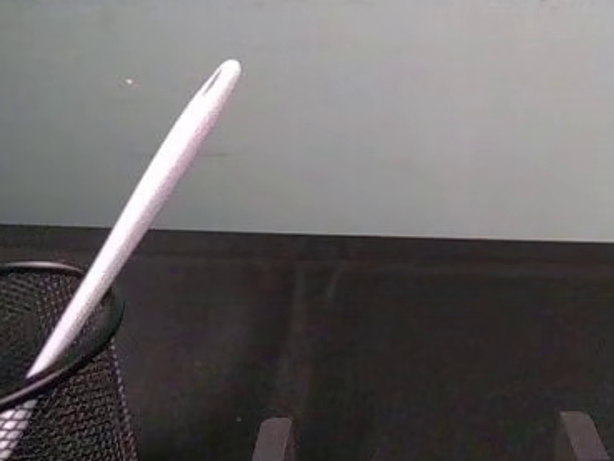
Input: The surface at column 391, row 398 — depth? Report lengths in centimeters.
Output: 33.0 centimeters.
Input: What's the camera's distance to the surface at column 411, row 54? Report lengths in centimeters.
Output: 71.1 centimeters.
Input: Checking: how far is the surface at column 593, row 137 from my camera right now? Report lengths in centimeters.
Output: 71.7 centimeters.
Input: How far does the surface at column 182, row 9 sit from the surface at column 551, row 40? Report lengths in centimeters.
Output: 40.9 centimeters.
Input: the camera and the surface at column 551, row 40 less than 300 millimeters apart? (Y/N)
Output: N.
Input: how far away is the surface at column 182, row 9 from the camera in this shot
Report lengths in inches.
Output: 28.9 inches.
